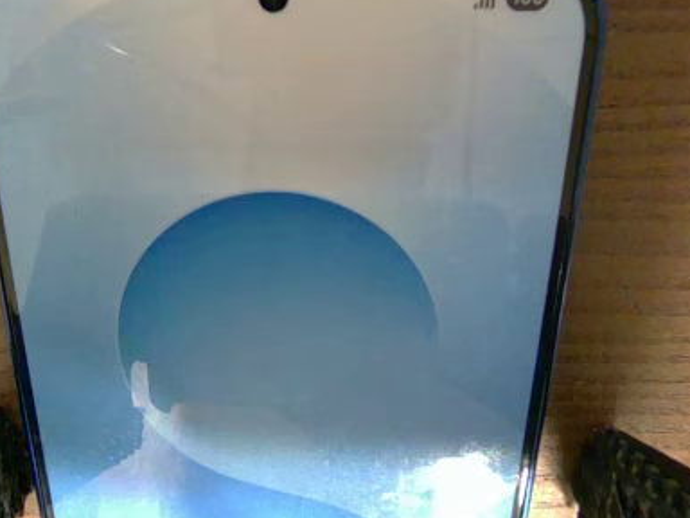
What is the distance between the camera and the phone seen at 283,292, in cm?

approx. 8.2 centimetres

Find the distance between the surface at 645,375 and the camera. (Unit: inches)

approx. 3.7 inches

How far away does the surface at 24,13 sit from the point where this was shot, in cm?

approx. 6.9 centimetres

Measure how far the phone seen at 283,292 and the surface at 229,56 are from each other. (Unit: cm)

approx. 3.2 centimetres

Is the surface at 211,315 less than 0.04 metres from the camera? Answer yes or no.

no

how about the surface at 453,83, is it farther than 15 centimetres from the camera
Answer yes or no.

no

